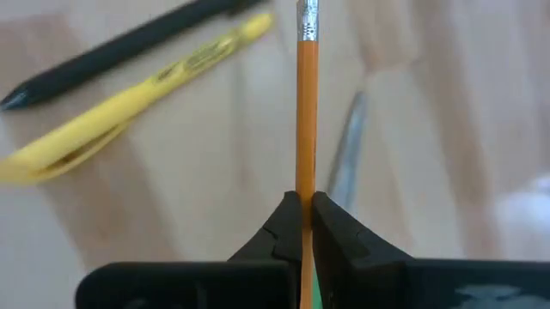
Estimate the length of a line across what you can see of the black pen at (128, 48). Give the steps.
Physical size ≈ 1.0 cm
Edges: (122, 35), (132, 57)
Apparent size = sqrt((132 - 122)^2 + (57 - 35)^2) = 24 px
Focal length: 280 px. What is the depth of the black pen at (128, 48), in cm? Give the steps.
Distance = focal length * physical size / apparent size = 280 * 1.0 / 24 = 11.7 cm
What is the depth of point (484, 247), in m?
0.22
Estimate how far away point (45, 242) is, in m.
0.12
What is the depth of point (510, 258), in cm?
22.8
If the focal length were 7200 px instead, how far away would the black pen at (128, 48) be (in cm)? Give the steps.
Distance = focal length * physical size / apparent size = 7200 * 1.0 / 24 = 300.0 cm
